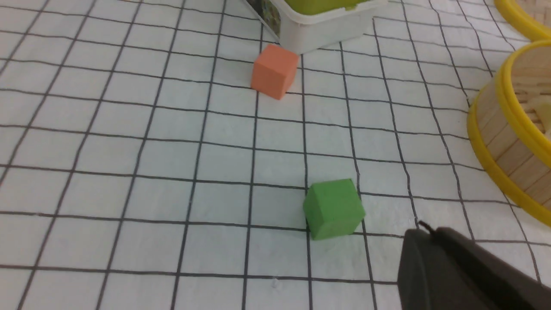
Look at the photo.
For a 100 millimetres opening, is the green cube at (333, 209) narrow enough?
yes
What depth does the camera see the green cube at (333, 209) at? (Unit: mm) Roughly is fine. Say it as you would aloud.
two hundred ninety millimetres
